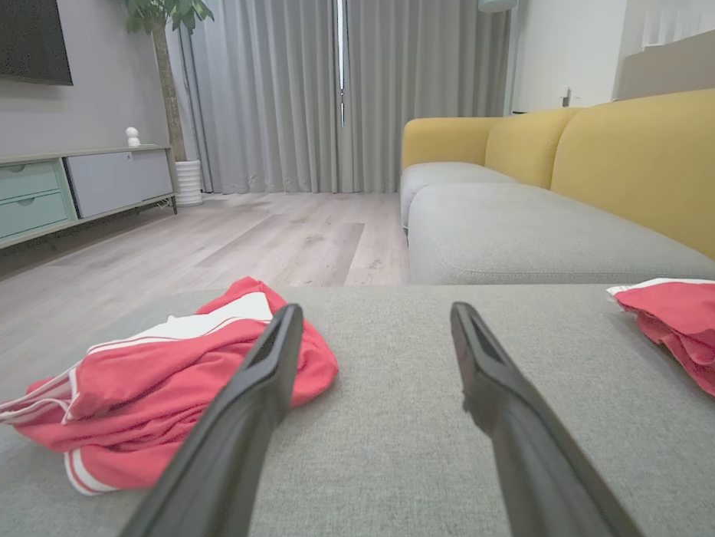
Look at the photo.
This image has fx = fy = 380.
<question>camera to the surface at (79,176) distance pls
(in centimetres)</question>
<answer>197.8cm</answer>
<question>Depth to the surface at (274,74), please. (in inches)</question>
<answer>138.8in</answer>
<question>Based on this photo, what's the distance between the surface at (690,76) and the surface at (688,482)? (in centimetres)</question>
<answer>157.2cm</answer>
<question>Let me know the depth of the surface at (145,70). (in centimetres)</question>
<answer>302.4cm</answer>
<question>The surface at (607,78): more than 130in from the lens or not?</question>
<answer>No</answer>
